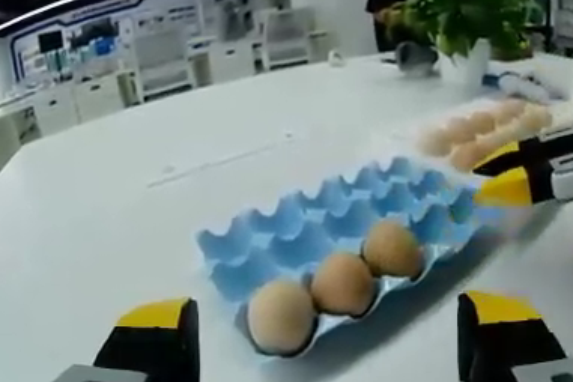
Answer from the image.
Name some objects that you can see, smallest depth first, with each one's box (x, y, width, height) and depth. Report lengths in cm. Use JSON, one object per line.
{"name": "brown egg", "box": [247, 280, 69, 75], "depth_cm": 15.9}
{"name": "brown egg", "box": [310, 253, 67, 64], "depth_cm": 17.8}
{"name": "brown egg", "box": [362, 220, 61, 58], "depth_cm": 20.0}
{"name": "blue egg tray", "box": [197, 158, 302, 195], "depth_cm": 23.1}
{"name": "brown egg", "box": [450, 140, 39, 33], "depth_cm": 31.5}
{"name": "brown egg", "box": [418, 129, 33, 29], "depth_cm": 35.0}
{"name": "brown egg", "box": [444, 117, 34, 27], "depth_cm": 37.4}
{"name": "brown egg", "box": [520, 105, 33, 29], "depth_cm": 39.4}
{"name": "brown egg", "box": [468, 111, 28, 24], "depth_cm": 39.8}
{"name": "brown egg", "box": [493, 99, 33, 27], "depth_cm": 42.6}
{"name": "white plant pot", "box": [438, 39, 52, 56], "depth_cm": 73.5}
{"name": "white cabinet", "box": [74, 75, 51, 48], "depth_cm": 198.1}
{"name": "white office chair", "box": [132, 27, 64, 74], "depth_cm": 218.6}
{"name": "white office chair", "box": [209, 39, 47, 45], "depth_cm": 251.9}
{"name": "white office chair", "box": [262, 9, 51, 62], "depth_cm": 274.0}

